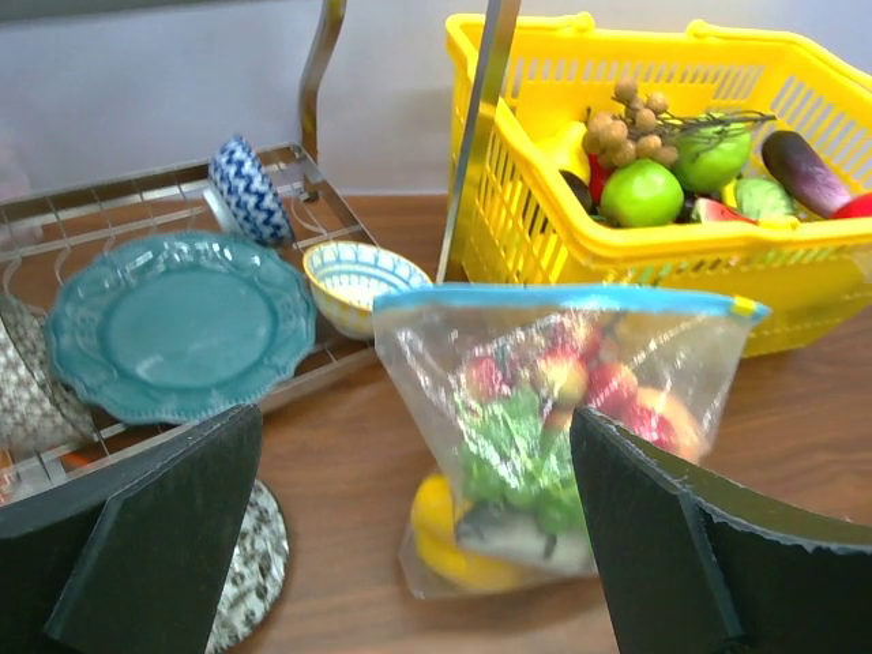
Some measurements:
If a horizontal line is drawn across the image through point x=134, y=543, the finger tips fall above it.
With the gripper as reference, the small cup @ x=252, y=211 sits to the left.
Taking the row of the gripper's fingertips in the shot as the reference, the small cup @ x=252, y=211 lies above it.
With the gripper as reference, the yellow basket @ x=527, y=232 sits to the right.
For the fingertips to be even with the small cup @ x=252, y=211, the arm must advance 32.6 cm.
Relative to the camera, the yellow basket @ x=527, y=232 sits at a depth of 41.5 cm.
